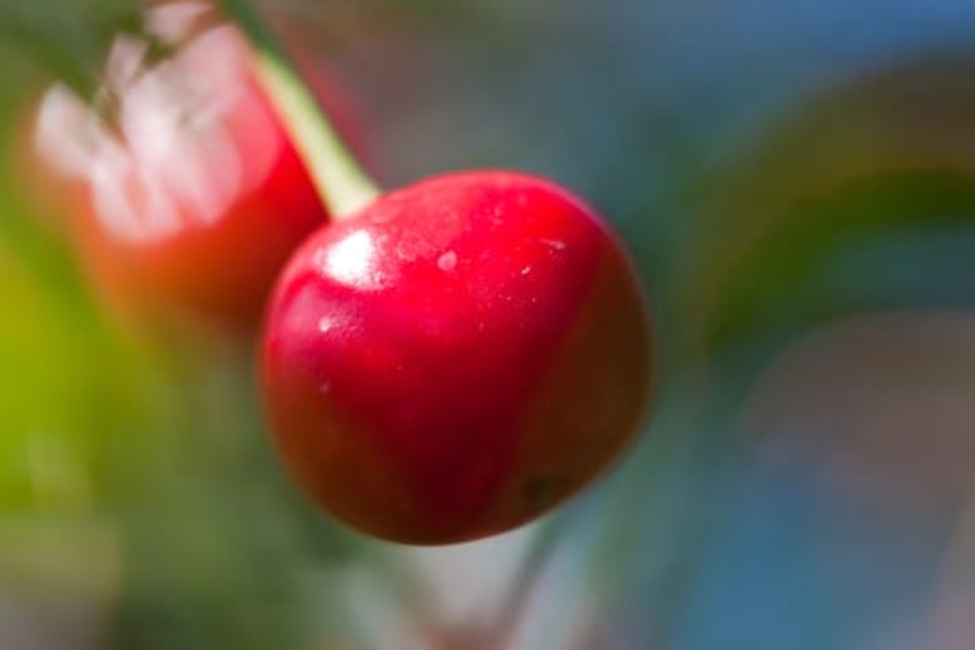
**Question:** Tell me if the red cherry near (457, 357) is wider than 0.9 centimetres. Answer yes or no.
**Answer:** Yes

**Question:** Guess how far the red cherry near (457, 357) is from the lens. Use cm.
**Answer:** The red cherry near (457, 357) sits 9.2 centimetres from the camera.

